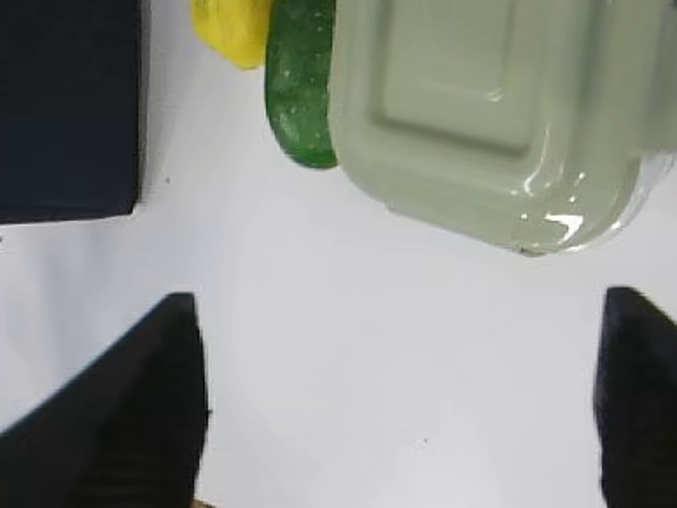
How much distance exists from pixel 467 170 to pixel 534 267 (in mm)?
75

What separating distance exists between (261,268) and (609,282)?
6.69 inches

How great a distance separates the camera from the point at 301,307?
14.53 inches

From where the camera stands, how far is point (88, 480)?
0.082 m

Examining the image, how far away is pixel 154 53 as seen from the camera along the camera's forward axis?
1.384 feet

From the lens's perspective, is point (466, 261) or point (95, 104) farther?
point (95, 104)

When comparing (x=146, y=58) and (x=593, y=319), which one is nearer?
(x=593, y=319)

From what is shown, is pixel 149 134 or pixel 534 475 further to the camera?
pixel 149 134

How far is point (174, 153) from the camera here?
0.421m

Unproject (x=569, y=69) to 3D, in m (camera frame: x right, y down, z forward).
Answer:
(0.053, -0.043, 0.193)

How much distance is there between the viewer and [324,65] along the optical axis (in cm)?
28.4

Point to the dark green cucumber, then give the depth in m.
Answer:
[308, 7], 0.282 m

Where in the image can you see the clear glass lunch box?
(513, 7)

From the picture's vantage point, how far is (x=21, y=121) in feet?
1.269

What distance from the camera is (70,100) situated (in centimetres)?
39.9

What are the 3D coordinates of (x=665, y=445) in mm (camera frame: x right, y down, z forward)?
(35, 20, 92)

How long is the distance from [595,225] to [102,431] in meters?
0.144

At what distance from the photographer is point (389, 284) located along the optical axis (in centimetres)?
33.0

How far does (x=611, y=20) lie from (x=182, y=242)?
281 millimetres
